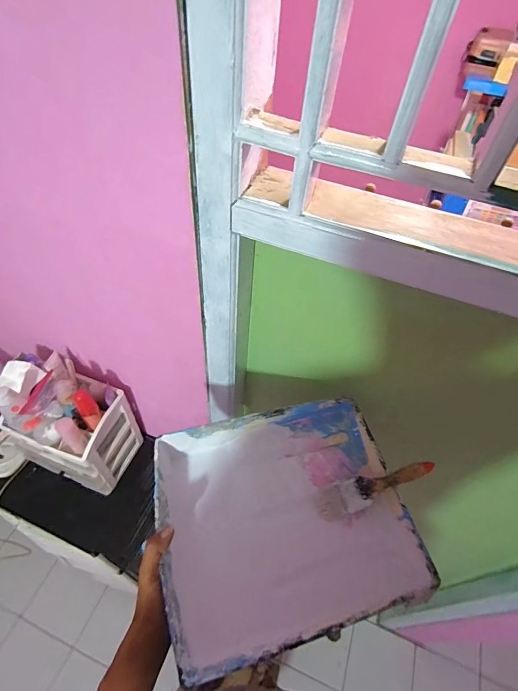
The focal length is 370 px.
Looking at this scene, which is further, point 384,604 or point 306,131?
point 384,604

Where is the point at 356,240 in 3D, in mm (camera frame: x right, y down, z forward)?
(109, -119, 405)

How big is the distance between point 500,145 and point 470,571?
1.332m

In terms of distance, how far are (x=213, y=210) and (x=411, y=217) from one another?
23.5cm

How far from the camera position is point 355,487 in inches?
22.20

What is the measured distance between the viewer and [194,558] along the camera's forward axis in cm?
53.6

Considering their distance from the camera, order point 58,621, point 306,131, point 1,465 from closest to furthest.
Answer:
1. point 306,131
2. point 1,465
3. point 58,621

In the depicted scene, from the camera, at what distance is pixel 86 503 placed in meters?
1.037

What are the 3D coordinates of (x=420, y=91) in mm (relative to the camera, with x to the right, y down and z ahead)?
(132, -208, 287)

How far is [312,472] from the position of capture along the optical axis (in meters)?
0.594

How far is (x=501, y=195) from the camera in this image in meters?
0.324

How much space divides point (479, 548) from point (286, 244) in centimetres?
122.2

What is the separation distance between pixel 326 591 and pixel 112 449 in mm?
662

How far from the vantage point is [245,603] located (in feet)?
1.674

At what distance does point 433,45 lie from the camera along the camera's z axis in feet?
0.866

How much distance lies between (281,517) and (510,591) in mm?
950

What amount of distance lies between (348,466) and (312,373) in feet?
0.739

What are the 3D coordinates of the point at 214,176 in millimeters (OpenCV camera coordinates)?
(-50, -193, 411)

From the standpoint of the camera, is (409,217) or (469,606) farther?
(469,606)

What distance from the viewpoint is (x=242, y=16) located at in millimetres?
296

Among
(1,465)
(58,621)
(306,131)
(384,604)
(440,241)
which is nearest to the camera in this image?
(306,131)

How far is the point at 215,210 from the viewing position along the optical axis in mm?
444

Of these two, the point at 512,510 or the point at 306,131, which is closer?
the point at 306,131
